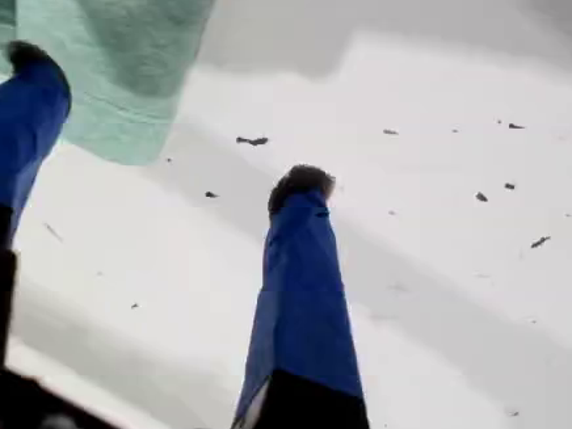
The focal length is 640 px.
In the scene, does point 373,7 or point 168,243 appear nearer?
point 373,7

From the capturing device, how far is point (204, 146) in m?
0.226

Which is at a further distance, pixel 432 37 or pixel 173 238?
pixel 173 238

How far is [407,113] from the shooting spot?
0.198 m

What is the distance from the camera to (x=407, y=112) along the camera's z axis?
0.197 metres

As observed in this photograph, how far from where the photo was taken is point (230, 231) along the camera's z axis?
0.809 feet

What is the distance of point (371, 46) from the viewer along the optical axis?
18.8cm

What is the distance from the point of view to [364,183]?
0.217m

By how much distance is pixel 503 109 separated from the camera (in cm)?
18.8

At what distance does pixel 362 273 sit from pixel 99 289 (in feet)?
0.417

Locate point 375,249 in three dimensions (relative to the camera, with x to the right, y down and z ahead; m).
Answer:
(0.032, 0.013, 0.232)

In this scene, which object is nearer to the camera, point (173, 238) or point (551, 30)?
point (551, 30)

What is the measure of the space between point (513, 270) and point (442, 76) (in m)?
0.074

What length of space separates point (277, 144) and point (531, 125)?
0.079 meters

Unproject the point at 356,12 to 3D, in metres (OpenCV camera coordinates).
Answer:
(0.019, -0.056, 0.184)

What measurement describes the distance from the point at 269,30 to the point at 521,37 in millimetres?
70

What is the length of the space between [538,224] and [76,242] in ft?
0.606

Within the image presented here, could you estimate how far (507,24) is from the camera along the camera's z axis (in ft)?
0.571

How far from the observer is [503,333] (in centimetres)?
23.9

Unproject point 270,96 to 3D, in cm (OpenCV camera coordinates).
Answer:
(-0.5, -3.8, 20.7)

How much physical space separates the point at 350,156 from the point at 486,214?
0.047m
